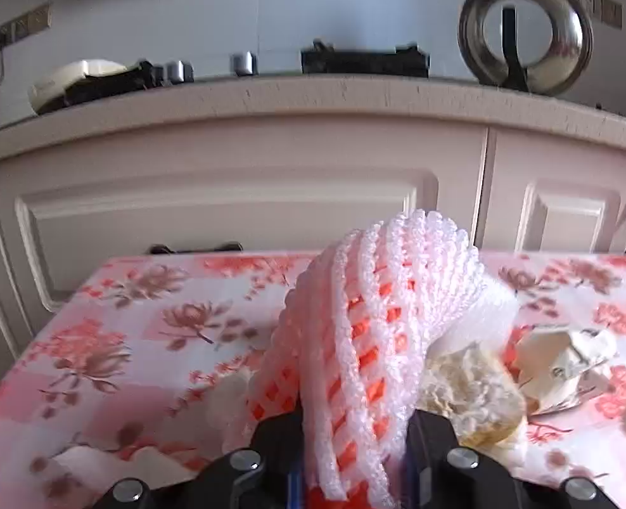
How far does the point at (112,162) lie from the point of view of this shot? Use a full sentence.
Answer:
From the lens, the point at (112,162) is about 45.4cm away.
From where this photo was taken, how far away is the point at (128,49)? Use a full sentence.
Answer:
The estimated depth of the point at (128,49) from the camera is 89.7cm.
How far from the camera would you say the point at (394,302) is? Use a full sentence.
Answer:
The point at (394,302) appears at a camera distance of 10.5cm.
